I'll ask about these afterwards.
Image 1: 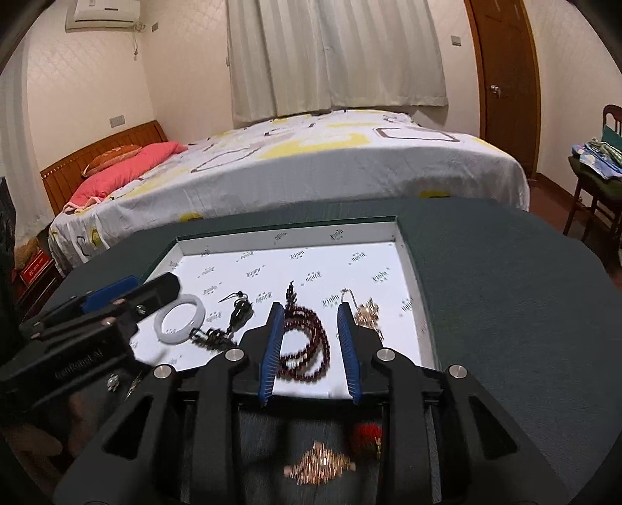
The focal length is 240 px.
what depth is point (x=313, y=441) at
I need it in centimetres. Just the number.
12.6
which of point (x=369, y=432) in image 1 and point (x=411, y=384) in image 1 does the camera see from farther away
point (x=369, y=432) in image 1
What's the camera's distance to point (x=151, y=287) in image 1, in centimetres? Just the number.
11.7
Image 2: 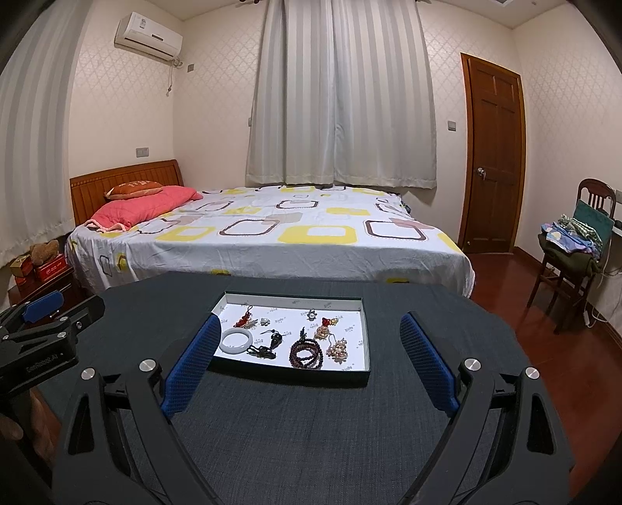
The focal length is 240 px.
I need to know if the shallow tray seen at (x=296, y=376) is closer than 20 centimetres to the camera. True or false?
false
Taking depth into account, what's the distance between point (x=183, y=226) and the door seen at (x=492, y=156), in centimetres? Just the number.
254.1
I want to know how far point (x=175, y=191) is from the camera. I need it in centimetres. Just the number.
155.6
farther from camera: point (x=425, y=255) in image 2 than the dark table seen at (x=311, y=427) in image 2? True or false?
true
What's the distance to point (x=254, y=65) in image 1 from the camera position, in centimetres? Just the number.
137.1
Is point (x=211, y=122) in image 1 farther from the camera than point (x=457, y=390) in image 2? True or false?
true
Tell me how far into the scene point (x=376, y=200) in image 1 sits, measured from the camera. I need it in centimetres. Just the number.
43.5
